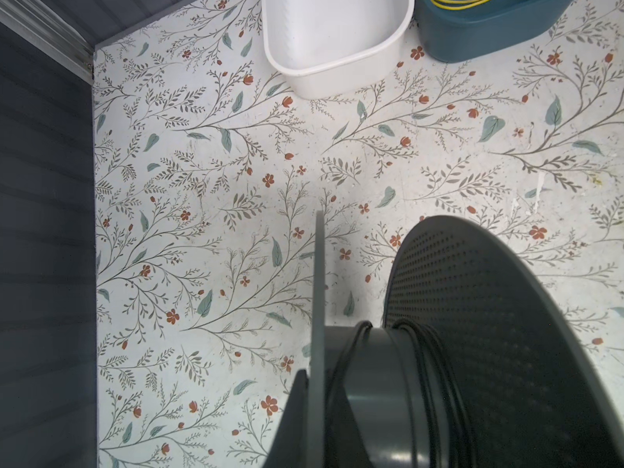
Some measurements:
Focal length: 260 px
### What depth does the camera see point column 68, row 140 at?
The camera is 0.459 m from point column 68, row 140.

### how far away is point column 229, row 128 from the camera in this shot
It's about 0.374 m away.

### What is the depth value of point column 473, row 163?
It's about 0.284 m away.

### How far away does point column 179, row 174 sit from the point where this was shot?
Point column 179, row 174 sits about 0.382 m away.

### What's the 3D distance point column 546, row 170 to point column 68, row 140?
Just about 0.692 m.

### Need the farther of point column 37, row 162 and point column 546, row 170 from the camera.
Point column 37, row 162.

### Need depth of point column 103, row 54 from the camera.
0.469 m or so.

